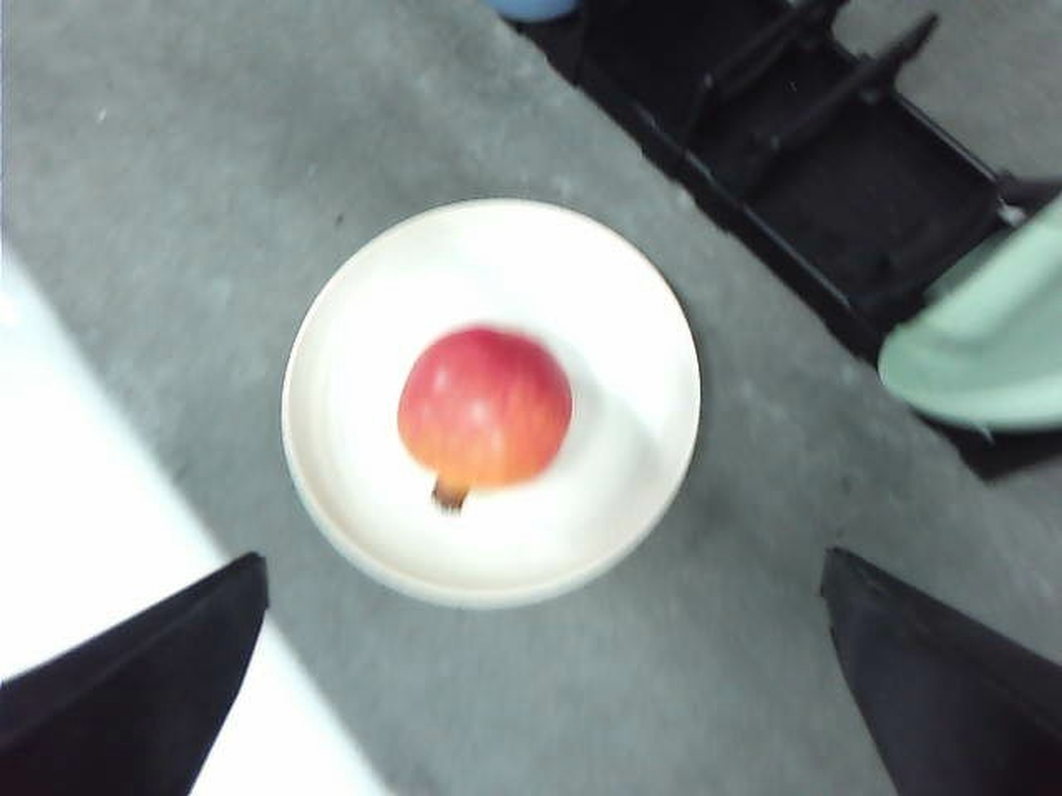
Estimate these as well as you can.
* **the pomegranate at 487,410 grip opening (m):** 0.079
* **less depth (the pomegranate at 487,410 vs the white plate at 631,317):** pomegranate
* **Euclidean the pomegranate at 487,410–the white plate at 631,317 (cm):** 11.2
